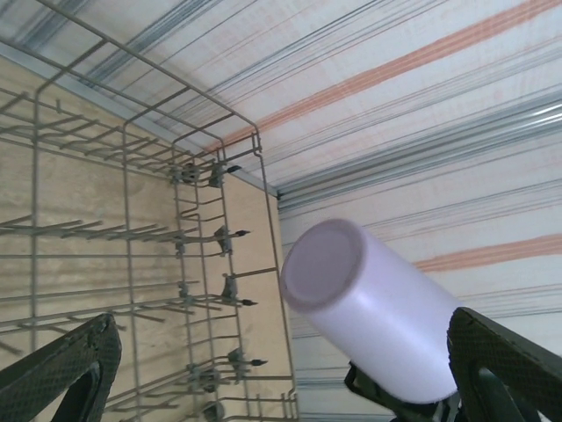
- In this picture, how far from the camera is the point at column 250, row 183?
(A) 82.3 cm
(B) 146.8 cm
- (A) 82.3 cm
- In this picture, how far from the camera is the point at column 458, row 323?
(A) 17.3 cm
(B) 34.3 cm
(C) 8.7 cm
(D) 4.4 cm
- (C) 8.7 cm
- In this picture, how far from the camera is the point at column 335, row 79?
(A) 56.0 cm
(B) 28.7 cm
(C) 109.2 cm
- (A) 56.0 cm
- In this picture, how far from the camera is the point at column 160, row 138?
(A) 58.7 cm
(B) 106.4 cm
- (A) 58.7 cm
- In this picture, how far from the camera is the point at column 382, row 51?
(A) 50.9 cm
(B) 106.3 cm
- (A) 50.9 cm
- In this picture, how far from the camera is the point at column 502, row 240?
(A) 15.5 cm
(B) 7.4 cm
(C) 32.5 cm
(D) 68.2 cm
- (D) 68.2 cm
